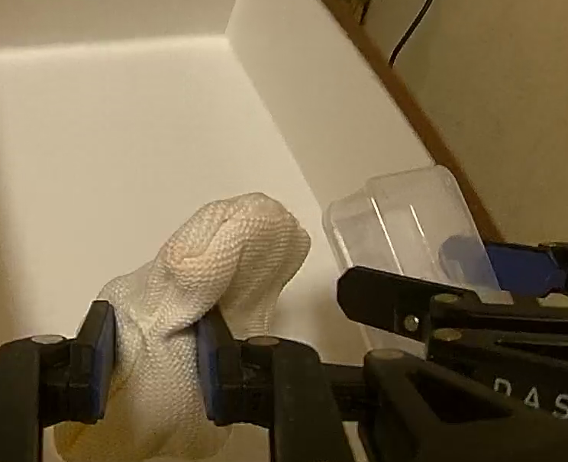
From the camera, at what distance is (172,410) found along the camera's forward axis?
137 millimetres

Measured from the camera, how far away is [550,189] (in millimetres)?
686

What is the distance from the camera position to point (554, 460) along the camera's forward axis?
66 mm

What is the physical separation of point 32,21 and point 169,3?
0.10 m

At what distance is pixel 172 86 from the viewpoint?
399mm

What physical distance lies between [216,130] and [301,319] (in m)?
0.15

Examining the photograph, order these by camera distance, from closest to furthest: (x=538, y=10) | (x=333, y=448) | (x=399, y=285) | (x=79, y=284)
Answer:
(x=333, y=448)
(x=399, y=285)
(x=79, y=284)
(x=538, y=10)

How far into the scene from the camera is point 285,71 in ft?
1.28

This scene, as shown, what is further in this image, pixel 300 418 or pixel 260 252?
pixel 260 252

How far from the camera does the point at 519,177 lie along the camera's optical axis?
720 mm

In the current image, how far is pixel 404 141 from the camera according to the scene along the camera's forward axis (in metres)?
0.31

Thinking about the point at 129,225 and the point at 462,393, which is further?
the point at 129,225

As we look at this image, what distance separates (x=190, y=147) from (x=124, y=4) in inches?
4.55

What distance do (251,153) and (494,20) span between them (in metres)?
0.47

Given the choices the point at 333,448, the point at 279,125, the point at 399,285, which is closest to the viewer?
the point at 333,448

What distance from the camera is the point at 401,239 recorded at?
203mm

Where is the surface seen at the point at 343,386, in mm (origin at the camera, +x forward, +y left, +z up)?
(100, -11, -28)

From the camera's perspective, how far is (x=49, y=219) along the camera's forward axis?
30.9cm

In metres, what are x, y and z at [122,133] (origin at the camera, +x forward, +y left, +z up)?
(0.362, 0.106, 0.064)

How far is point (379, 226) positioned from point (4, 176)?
0.753ft

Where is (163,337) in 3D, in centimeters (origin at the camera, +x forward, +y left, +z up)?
(14.0, 2.9, -2.7)

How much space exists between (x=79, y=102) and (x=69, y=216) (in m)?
0.09

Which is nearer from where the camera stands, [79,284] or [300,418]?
[300,418]
